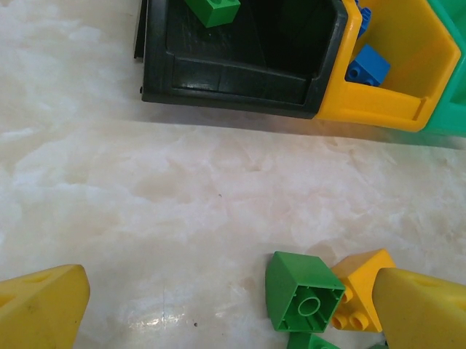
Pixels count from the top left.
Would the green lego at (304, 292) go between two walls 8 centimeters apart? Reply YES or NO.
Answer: YES
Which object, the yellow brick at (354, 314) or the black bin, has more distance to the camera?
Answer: black bin
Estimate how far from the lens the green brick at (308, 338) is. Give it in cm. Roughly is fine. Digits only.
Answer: 15
